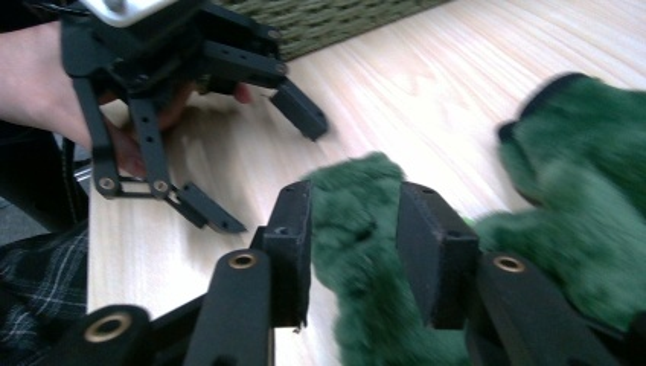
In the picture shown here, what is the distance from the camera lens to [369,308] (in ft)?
0.431

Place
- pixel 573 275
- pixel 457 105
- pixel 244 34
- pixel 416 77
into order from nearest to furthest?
pixel 573 275 → pixel 244 34 → pixel 457 105 → pixel 416 77

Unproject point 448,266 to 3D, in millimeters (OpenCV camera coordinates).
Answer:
(28, 18, 72)

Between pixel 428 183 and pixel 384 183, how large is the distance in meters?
0.042

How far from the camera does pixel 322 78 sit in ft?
0.865

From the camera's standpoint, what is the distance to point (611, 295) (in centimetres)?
11.3

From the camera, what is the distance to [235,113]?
256 millimetres

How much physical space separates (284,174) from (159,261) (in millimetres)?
90

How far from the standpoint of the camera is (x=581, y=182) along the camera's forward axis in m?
0.129

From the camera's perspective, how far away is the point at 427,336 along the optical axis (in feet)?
0.358

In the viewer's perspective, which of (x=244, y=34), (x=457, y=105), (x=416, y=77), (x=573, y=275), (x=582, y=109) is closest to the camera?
(x=573, y=275)

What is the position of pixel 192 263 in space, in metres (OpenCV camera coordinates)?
(-0.074, 0.046, 0.188)

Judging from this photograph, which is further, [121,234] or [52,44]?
[121,234]

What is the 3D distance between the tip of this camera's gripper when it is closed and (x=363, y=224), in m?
0.037

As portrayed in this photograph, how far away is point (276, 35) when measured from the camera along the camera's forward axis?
0.206 metres

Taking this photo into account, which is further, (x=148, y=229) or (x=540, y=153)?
(x=148, y=229)

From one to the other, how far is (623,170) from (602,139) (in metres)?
0.016

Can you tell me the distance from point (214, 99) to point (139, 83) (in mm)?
111

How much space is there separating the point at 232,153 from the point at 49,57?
10.9 cm

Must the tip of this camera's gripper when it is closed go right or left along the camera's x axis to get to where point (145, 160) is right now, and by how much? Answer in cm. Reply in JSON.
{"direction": "left", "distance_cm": 9.5}

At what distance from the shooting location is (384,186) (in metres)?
0.164

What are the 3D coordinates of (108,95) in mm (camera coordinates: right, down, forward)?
(-113, -46, 174)

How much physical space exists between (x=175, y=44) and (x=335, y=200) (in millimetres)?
116

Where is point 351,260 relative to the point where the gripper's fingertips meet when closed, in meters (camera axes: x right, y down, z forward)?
(0.003, 0.026, 0.028)

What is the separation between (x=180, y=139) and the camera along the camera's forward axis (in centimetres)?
24.9

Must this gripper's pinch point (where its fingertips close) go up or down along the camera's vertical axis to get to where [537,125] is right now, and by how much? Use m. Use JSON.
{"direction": "up", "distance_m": 0.035}

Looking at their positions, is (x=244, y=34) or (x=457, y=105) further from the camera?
(x=457, y=105)
